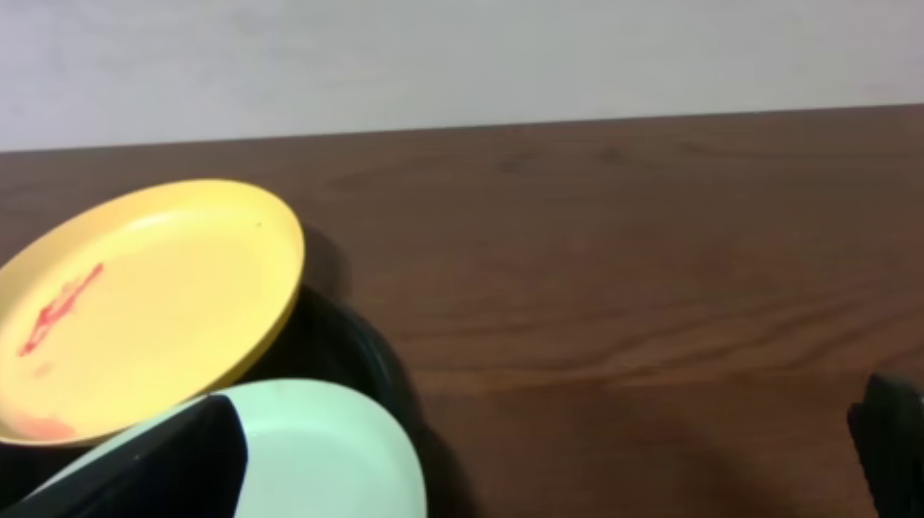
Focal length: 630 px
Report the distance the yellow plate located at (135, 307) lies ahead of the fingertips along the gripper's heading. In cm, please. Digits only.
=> 22.8
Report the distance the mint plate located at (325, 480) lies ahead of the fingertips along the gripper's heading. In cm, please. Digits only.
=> 11.6
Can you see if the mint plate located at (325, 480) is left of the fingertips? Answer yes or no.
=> yes
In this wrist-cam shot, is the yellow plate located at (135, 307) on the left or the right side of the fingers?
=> left
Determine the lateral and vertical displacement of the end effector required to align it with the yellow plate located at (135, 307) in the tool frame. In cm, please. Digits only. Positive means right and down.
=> (-23.1, 13.0)
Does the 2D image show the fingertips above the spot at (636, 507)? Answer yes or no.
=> yes
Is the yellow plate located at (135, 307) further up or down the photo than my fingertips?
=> up
